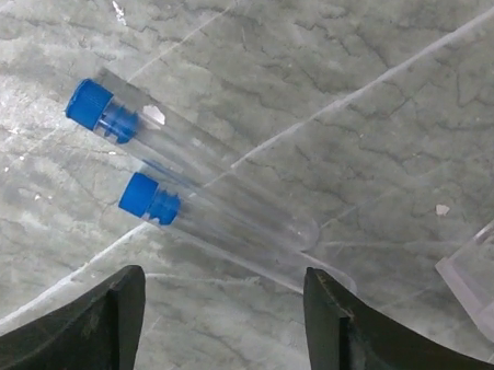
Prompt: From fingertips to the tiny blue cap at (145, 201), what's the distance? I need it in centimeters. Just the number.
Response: 3.4

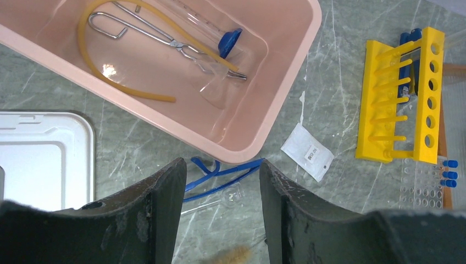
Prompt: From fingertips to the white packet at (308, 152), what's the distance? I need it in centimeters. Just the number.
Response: 29.7

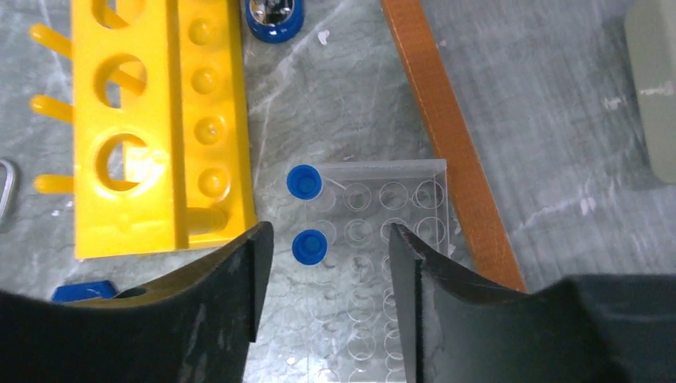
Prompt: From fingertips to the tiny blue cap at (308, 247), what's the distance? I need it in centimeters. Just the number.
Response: 2.3

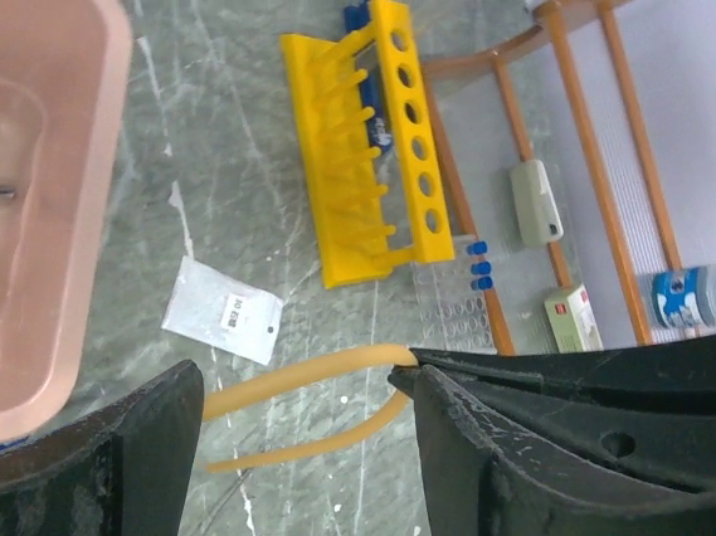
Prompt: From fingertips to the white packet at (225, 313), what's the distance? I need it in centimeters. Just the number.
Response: 29.1

